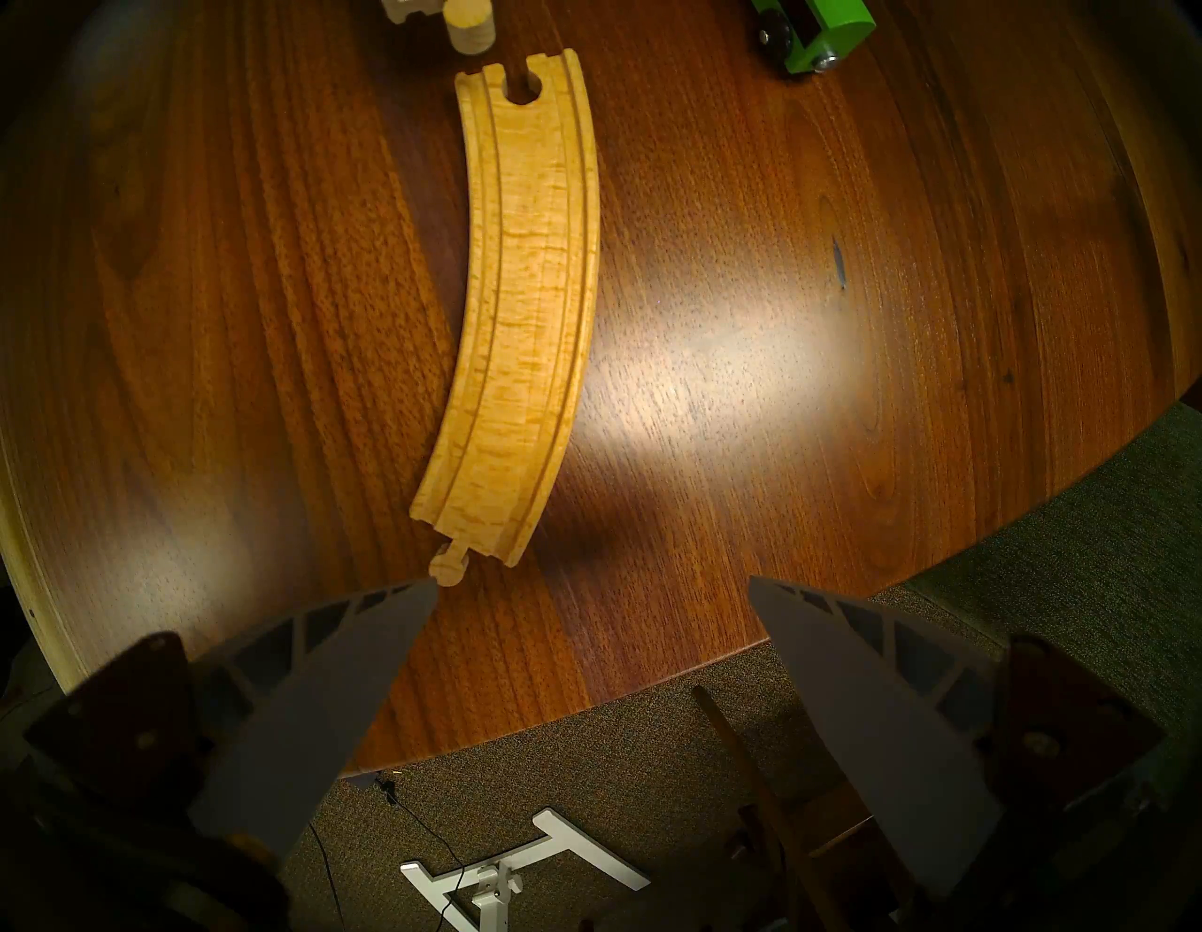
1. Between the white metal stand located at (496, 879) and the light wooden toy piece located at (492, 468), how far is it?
1466mm.
